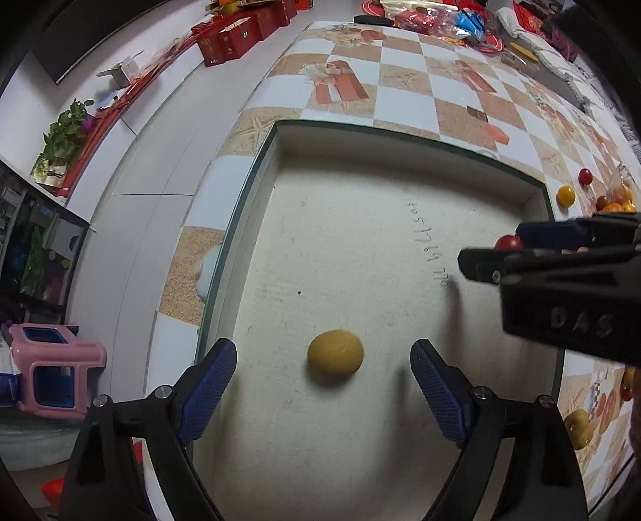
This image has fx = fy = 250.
What's farther from the viewpoint: the checkered tablecloth at [404, 100] or the yellow-brown fruit at [336, 357]?
checkered tablecloth
What's the depth to the surface at [334, 151]? Give it in cm.
16.1
Of the surface at [296, 76] and the tray at [401, 133], which has the smaller depth?
tray at [401, 133]
What's the camera's distance to the surface at [288, 400]? Give it in cm.
12.6
